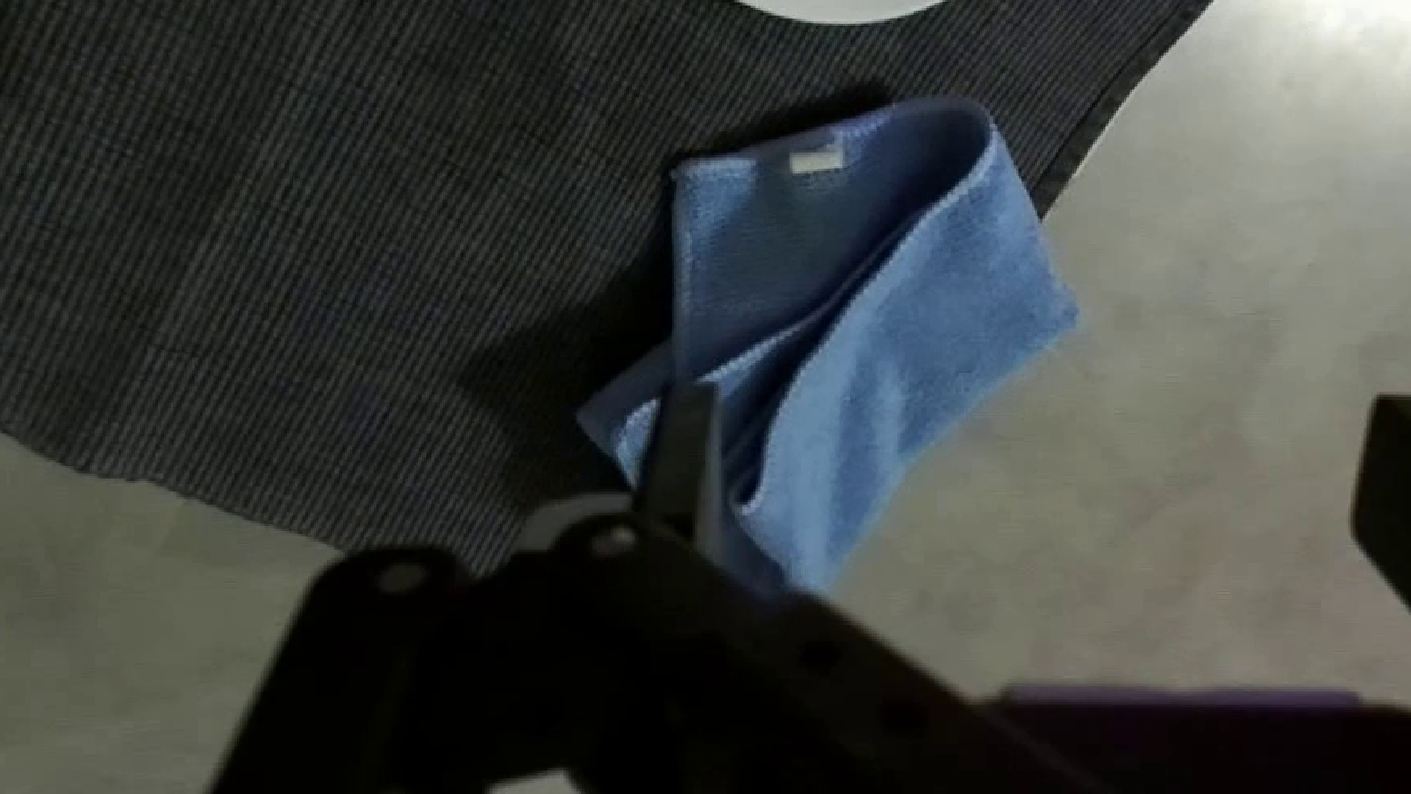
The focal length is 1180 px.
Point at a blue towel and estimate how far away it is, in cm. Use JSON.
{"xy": [869, 294], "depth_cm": 32.9}
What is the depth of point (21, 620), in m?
0.348
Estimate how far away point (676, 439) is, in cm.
13.8
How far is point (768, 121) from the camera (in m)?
0.342
